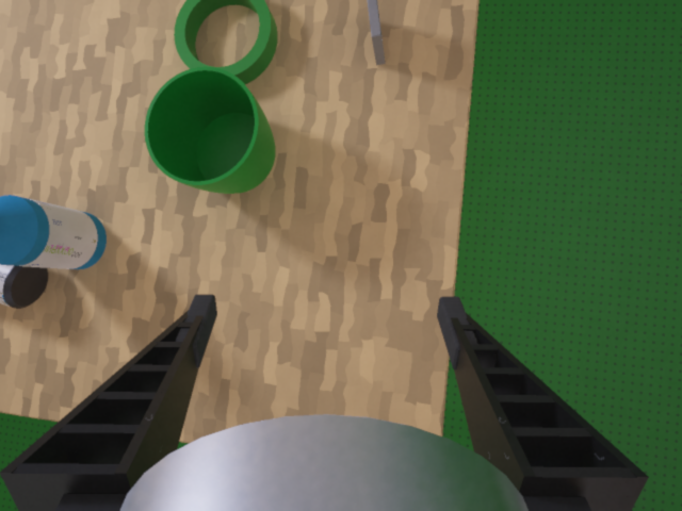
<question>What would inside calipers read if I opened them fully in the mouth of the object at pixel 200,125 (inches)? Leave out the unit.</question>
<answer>3.7</answer>
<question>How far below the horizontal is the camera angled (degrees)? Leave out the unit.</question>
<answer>81</answer>
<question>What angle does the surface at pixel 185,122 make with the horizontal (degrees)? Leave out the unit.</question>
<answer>82</answer>
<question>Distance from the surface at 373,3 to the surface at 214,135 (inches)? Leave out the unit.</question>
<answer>7.5</answer>
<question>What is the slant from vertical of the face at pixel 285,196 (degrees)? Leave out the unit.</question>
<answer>90</answer>
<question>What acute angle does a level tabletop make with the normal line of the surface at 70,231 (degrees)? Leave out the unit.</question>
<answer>0</answer>
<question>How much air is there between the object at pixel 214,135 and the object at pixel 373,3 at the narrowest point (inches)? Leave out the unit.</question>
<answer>4.4</answer>
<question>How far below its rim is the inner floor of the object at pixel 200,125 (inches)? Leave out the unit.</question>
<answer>3.0</answer>
